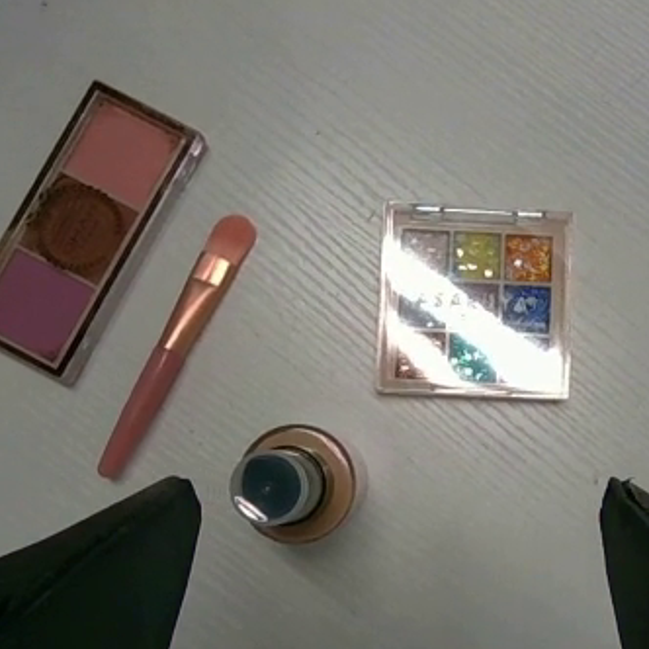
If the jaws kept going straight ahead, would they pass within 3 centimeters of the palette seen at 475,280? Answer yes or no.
no
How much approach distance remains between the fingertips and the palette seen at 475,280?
about 14.0 centimeters
